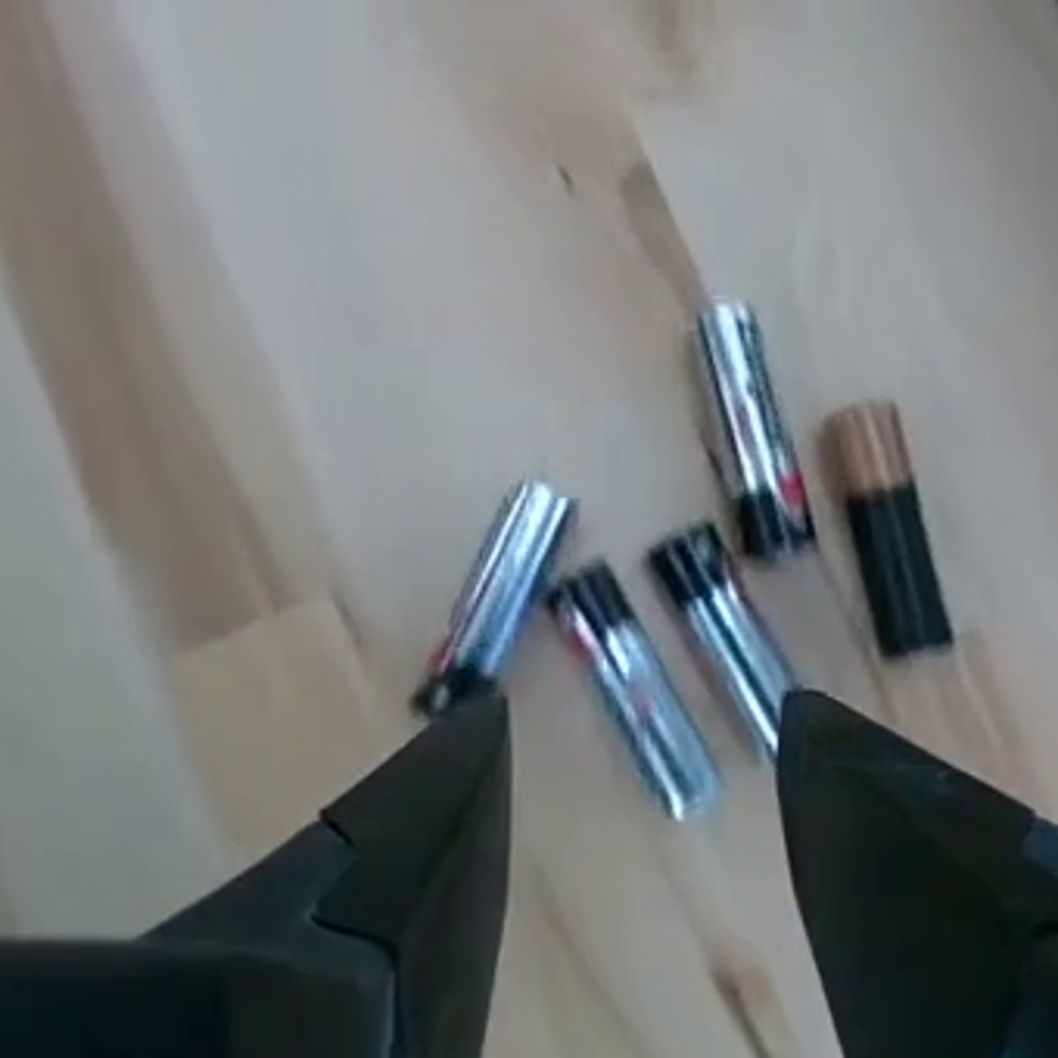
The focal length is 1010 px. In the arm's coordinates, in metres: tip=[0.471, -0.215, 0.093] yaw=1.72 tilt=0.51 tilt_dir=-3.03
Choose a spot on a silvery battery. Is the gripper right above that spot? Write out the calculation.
Silvery battery: pixel (608, 642)
Where the gripper would land: (583, 731)
Error right in the image ≈ 0.005 m
Error up in the image ≈ 0.017 m
Image right, in the arm's axes = (cos(yaw), sin(yaw)) = (cos(1.72), sin(1.72)) = (-0.149, 0.989)
Image up, in the arm's axes = (-sin(yaw), cos(yaw)) = (-0.989, -0.149)
Move = error right × image right + error up × image up = 0.005 × (-0.149, 0.989) + 0.017 × (-0.989, -0.149) = (-0.018, 0.002) m
New position = tip + move = (0.471, -0.215) + (-0.018, 0.002) = (0.453, -0.213) m
Length of the move = √((-0.018)² + 0.002²) = 0.018 m
Lined up (within 0.02 m)? 0.018 < 0.02, so yes
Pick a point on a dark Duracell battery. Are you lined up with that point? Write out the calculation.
Dark Duracell battery: pixel (863, 430)
Where the gripper would land: (583, 731)
Error right in the image ≈ 0.054 m
Error up in the image ≈ 0.058 m
Image right, in the arm's axes = (cos(yaw), sin(yaw)) = (cos(1.72), sin(1.72)) = (-0.149, 0.989)
Image up, in the arm's axes = (-sin(yaw), cos(yaw)) = (-0.989, -0.149)
Move = error right × image right + error up × image up = 0.054 × (-0.149, 0.989) + 0.058 × (-0.989, -0.149) = (-0.065, 0.045) m
New position = tip + move = (0.471, -0.215) + (-0.065, 0.045) = (0.406, -0.170) m
Length of the move = √((-0.065)² + 0.045²) = 0.079 m
Lined up (within 0.02 m)? 0.079 ≥ 0.02, so no
